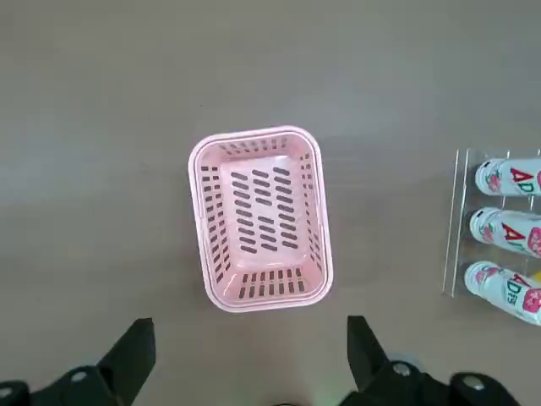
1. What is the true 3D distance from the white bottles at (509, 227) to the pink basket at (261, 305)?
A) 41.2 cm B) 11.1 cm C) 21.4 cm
A
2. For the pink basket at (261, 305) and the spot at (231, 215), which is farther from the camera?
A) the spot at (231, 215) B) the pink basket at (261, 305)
A
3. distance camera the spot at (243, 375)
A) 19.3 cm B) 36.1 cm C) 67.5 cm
C
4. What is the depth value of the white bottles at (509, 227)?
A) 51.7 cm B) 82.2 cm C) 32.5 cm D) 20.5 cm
A
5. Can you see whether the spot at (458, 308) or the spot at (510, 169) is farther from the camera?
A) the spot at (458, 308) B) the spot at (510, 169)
A
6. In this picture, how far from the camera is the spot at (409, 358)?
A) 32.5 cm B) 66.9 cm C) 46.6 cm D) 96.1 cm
B
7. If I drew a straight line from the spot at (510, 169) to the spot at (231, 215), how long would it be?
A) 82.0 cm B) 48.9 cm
B
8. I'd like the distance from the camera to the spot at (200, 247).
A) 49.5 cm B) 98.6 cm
A
